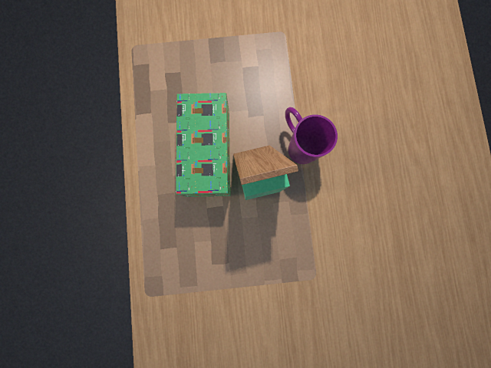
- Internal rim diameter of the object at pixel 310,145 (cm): 6.8
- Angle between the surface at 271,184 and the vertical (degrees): 90
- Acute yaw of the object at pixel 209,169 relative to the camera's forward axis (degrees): 2
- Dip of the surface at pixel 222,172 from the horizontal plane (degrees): 0
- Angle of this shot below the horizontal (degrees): 84
